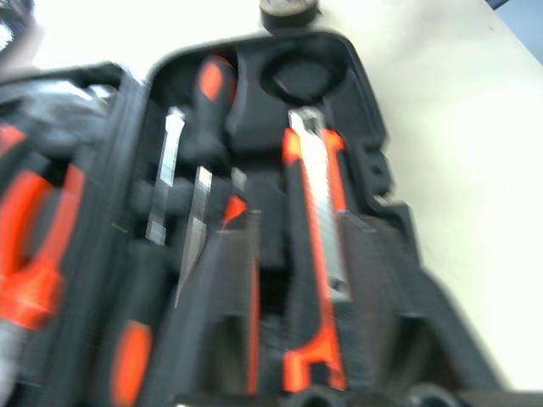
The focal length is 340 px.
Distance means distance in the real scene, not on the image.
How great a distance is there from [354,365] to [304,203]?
0.249 ft

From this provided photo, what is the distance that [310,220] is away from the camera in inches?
6.00

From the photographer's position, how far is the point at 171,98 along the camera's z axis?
0.739 ft

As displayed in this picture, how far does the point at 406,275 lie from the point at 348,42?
185mm

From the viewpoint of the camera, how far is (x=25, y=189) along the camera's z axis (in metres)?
0.19

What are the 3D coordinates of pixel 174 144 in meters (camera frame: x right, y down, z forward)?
(-0.057, -0.036, 0.199)

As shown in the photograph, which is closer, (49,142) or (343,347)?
(343,347)

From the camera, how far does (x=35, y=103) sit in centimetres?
23.2

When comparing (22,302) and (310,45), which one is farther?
(310,45)

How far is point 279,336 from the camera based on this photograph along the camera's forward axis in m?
0.13

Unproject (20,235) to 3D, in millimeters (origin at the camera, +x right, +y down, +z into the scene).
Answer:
(-132, 16, 175)

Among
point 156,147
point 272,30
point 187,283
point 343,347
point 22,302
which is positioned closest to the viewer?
point 187,283

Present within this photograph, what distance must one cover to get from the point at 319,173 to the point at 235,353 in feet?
0.38

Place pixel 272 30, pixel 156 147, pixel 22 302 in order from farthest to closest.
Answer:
pixel 272 30, pixel 156 147, pixel 22 302

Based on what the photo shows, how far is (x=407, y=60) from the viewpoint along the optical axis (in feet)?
0.78

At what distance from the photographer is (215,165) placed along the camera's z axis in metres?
0.19

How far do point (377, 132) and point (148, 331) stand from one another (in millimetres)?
142

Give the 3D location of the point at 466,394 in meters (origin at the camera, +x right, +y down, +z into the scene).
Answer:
(0.028, 0.028, 0.048)

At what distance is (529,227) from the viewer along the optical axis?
16.8 cm

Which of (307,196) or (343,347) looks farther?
(307,196)

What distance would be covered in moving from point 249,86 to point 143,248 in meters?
0.12

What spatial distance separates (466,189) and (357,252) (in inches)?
5.37

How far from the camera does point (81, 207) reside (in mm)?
174
